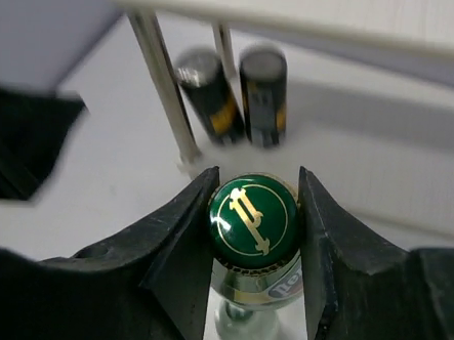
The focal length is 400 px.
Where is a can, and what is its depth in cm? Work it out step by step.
Pixel: (204, 84)
Endpoints: (192, 103), (231, 88)
Size in pixels = sqrt((231 - 192)^2 + (103 - 88)^2) = 42 px
Real size ≈ 5.0 cm
Distance from the camera = focal length * real size / size in pixels = 400 * 5.0 / 42 = 47.6 cm
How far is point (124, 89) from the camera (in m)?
0.724
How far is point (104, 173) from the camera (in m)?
0.624
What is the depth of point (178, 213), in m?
0.100
